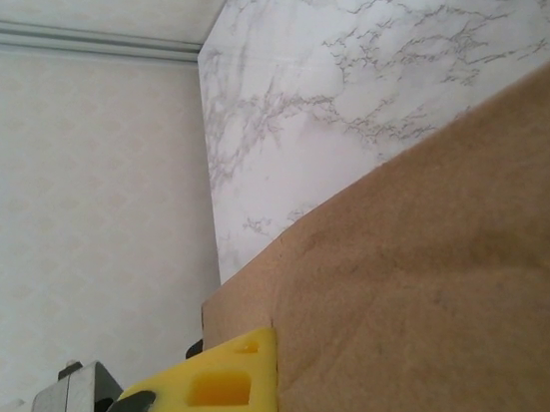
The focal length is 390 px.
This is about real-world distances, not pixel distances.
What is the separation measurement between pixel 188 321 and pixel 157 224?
0.594 feet

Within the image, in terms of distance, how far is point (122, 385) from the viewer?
64.6cm

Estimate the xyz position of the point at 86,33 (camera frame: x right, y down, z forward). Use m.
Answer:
(-0.325, -0.297, 0.669)

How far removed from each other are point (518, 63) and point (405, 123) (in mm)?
82

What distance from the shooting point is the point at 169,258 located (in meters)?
0.70

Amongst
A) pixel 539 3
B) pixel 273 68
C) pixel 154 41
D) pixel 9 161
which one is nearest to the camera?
pixel 539 3

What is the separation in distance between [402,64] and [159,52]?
585 mm

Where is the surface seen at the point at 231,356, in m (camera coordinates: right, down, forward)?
(-0.009, 0.029, 0.077)

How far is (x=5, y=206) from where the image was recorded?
611mm

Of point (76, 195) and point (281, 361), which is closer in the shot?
point (281, 361)

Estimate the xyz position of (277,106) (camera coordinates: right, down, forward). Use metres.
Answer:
(0.003, -0.113, 0.444)

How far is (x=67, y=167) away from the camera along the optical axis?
0.66 m

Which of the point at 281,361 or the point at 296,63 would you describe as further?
the point at 296,63

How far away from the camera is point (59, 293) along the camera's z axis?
2.054 ft

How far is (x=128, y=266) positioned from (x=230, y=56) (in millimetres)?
387

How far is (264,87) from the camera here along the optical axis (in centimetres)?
47.4

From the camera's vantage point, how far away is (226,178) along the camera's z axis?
0.62 meters

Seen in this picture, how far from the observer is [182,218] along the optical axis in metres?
0.72

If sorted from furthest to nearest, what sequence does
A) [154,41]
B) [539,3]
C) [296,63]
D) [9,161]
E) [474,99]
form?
[154,41] → [9,161] → [296,63] → [474,99] → [539,3]

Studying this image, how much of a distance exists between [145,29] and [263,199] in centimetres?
41.6

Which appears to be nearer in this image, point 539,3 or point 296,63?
point 539,3

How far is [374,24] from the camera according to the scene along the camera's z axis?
0.950ft

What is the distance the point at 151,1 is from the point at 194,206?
1.149ft
